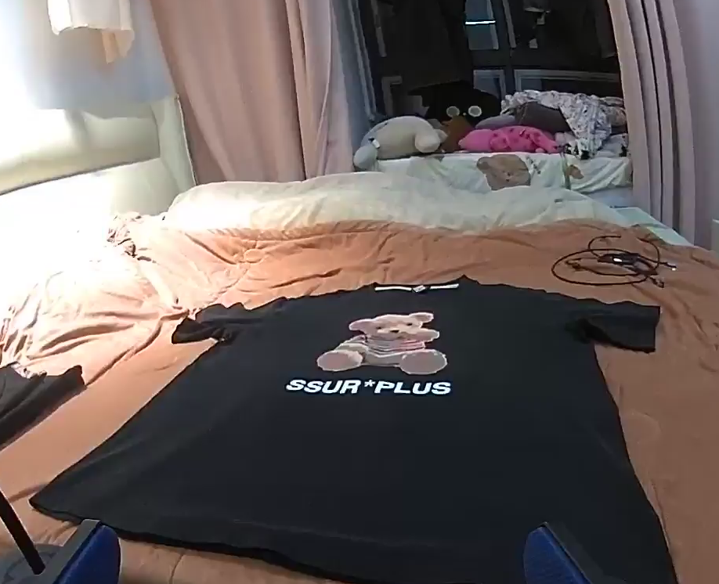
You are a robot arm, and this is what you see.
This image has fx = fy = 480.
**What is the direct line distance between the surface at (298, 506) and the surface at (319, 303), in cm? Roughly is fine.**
61

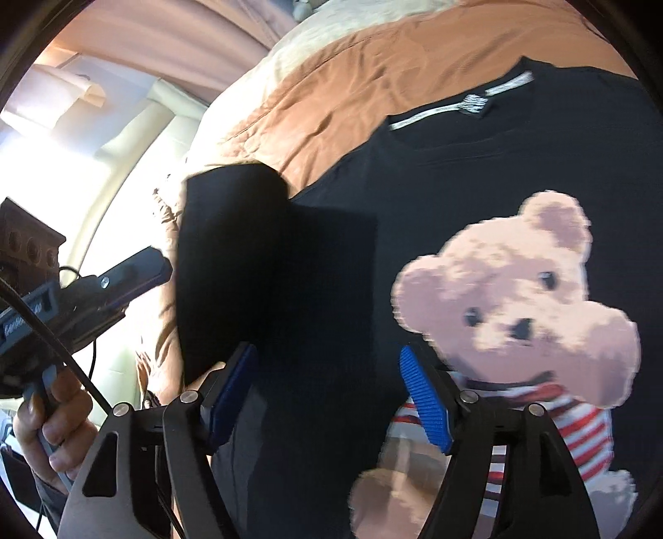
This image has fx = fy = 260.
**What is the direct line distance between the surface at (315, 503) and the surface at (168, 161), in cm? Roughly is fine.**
140

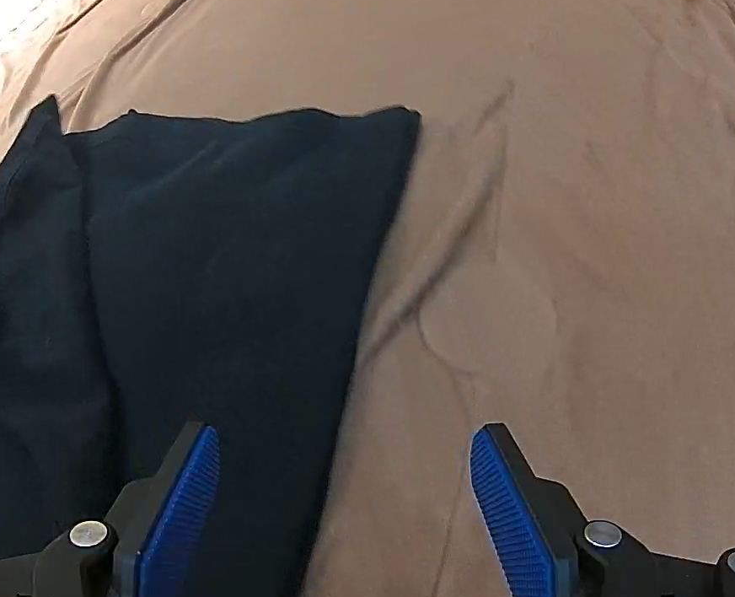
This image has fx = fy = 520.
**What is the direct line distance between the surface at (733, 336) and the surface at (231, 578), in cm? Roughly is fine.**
25

